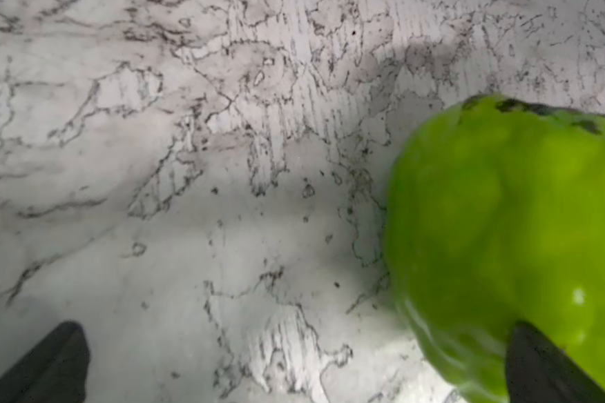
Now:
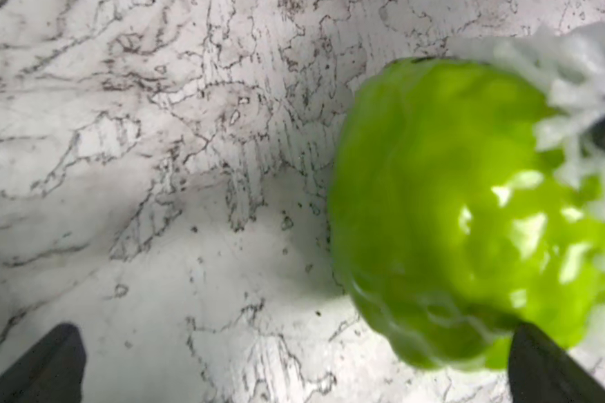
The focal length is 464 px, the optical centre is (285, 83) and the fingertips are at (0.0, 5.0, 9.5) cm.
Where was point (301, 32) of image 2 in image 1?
out of view
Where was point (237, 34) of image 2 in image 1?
out of view
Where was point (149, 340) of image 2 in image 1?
[166, 302]
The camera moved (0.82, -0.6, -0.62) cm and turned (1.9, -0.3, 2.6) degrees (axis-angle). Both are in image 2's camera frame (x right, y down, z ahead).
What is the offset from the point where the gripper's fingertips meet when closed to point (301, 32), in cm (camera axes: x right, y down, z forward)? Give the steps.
Match in image 1: out of view, so can't triangulate
Estimated depth ≈ 15.4 cm
Right of the camera = (x − centre x) × depth ÷ focal length = (301 − 285) × 15.4 ÷ 464 = 0.5 cm
Down from the camera = (y − centre y) × depth ÷ focal length = (32 − 83) × 15.4 ÷ 464 = -1.7 cm
Offset = (right, down, depth) − fingertips = (0.5, -1.7, 15.4) − (0.0, 5.0, 9.5) = (0.5, -6.7, 5.9) cm
Would the fingertips close on that exact spot? no
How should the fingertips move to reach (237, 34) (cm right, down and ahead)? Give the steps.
Match in image 1: out of view, so can't triangulate
Estimated depth ≈ 14.1 cm
Right of the camera = (x − centre x) × depth ÷ focal length = (237 − 285) × 14.1 ÷ 464 = -1.5 cm
Down from the camera = (y − centre y) × depth ÷ focal length = (34 − 83) × 14.1 ÷ 464 = -1.5 cm
Offset = (right, down, depth) − fingertips = (-1.5, -1.5, 14.1) − (0.0, 5.0, 9.5) = (-1.5, -6.5, 4.6) cm
Would the fingertips close on that exact spot? no
